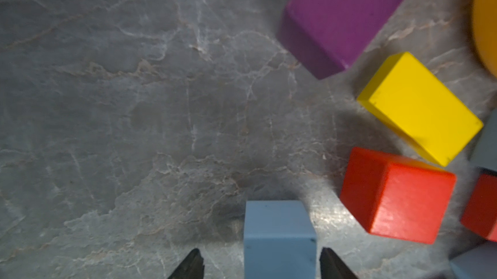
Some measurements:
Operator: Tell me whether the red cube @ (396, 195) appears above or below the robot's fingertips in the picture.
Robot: above
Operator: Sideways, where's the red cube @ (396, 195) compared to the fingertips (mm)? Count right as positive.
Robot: +52
